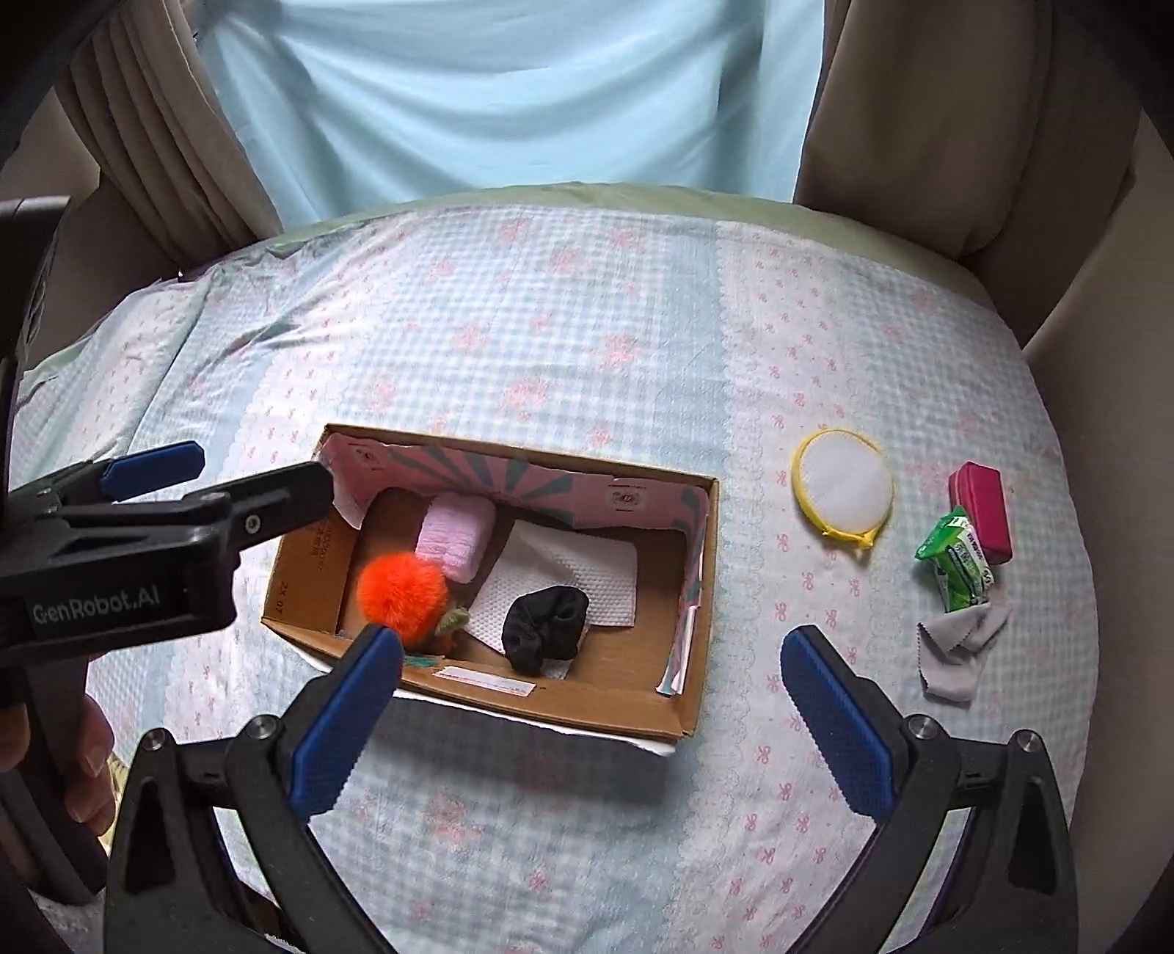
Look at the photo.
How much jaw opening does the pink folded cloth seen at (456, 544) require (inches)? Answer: Something like 2.3 in.
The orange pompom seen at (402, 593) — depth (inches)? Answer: 12.3 in or so.
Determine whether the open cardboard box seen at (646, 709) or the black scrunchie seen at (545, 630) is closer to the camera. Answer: Closer: the open cardboard box
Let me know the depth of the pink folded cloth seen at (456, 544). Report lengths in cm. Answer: Roughly 34.5 cm from the viewpoint.
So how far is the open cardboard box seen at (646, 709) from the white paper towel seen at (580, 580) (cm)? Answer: Approximately 11.7 cm.
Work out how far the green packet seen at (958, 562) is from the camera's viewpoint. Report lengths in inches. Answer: 11.9 in.
